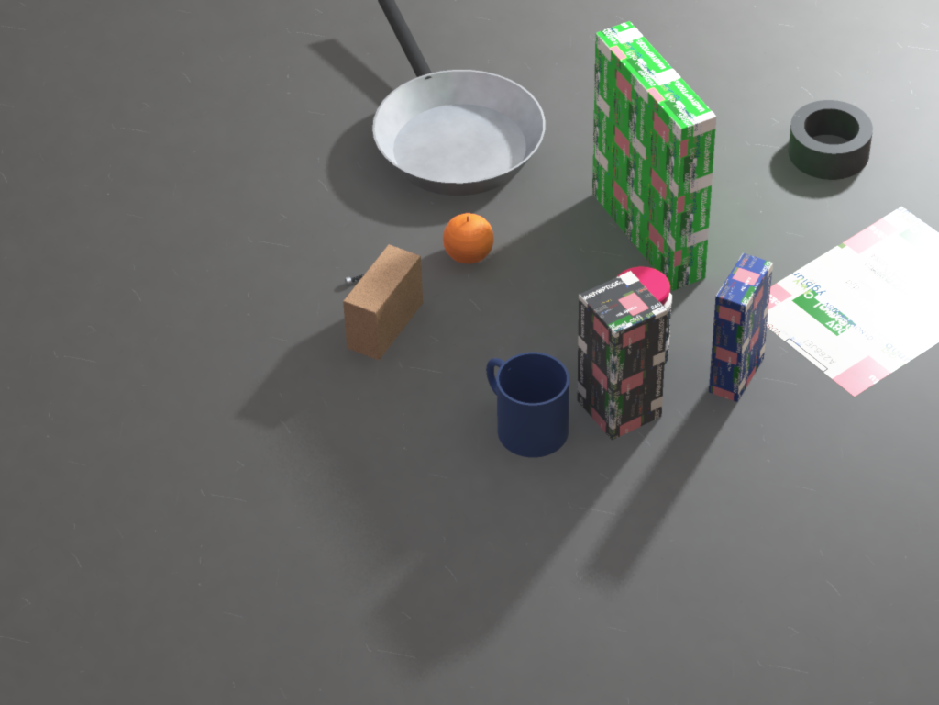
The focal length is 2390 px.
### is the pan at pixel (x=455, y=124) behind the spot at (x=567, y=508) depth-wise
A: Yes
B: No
A

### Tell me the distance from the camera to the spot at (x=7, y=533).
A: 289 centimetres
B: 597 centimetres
A

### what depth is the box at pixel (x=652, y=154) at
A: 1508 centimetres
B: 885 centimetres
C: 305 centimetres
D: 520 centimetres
C

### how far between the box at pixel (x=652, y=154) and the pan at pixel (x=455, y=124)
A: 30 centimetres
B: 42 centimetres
B

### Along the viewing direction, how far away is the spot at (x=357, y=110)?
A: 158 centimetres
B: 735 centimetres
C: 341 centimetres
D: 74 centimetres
C

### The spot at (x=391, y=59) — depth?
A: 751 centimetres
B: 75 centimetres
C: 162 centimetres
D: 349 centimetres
D

